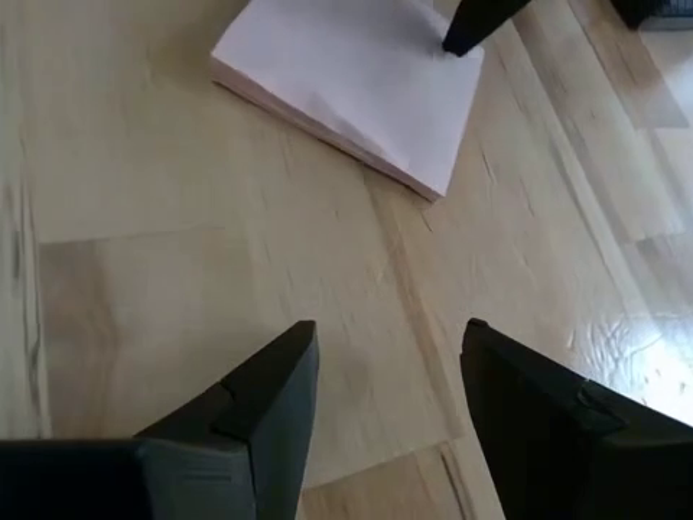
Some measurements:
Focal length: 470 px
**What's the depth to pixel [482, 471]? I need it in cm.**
11.8

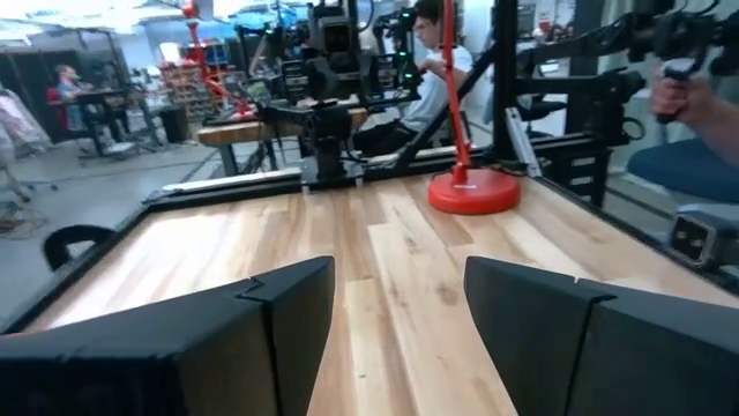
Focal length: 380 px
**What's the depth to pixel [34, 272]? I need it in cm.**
247.8

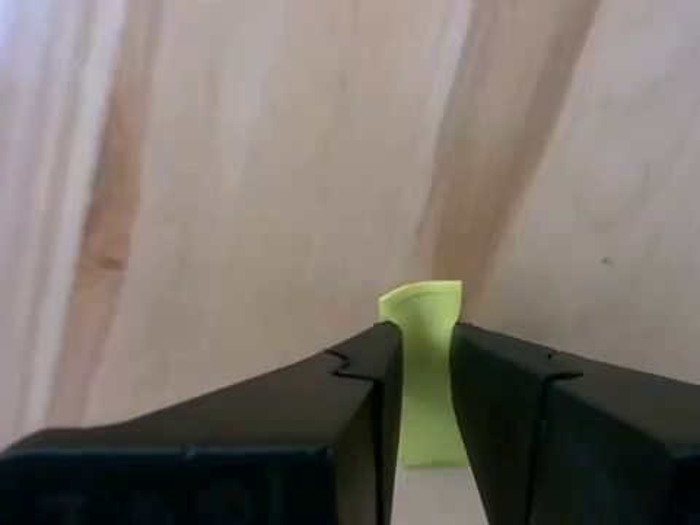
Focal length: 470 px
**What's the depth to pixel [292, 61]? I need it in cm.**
13.1

